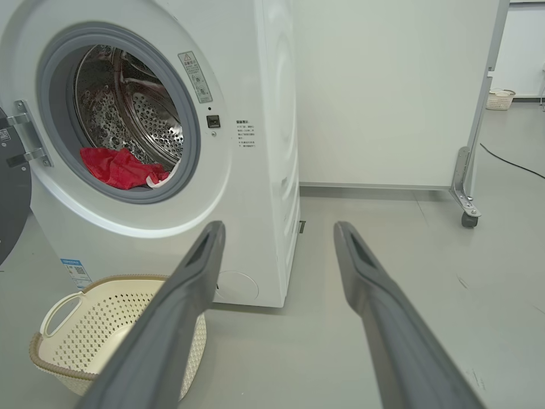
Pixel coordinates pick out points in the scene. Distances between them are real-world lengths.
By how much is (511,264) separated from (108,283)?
1.01 meters

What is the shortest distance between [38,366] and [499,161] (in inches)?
71.76

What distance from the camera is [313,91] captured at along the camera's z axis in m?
0.95

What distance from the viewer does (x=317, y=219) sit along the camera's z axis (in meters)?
1.04

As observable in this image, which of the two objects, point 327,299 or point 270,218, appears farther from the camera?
point 327,299

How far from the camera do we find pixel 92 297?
23.00 inches

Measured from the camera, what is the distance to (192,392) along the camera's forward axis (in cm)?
49.5

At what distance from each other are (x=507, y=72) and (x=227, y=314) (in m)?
2.85

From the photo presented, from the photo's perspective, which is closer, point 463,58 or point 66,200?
point 66,200

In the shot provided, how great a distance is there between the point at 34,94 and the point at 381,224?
0.98 metres

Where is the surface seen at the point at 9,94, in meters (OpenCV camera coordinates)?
(-0.498, -0.210, 0.516)

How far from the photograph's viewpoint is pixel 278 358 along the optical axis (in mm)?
547

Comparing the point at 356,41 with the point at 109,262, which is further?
the point at 356,41

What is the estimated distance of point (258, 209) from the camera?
0.53 meters

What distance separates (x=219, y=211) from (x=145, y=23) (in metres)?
0.32

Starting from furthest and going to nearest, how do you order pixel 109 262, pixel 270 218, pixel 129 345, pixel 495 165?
pixel 495 165
pixel 109 262
pixel 270 218
pixel 129 345

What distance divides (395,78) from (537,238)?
0.65 meters

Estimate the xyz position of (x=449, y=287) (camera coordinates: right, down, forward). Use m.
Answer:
(0.439, 0.206, 0.680)

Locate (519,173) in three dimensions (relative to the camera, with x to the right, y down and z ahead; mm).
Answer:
(1087, -137, 1230)

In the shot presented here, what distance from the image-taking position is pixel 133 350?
61 millimetres

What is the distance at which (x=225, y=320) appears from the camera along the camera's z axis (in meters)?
0.65

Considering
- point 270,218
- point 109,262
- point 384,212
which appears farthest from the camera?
point 384,212

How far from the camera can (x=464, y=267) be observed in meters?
0.74
